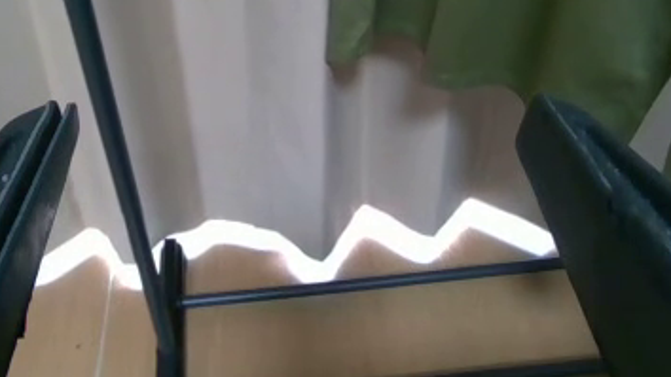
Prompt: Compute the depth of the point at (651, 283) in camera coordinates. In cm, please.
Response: 12.4 cm

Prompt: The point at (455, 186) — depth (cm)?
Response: 91.0 cm

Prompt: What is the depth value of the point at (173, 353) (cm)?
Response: 81.3 cm

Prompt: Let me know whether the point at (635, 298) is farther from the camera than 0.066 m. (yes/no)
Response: yes

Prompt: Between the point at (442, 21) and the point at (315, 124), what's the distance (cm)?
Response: 22.3 cm

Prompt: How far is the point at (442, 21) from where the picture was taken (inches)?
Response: 22.4 in

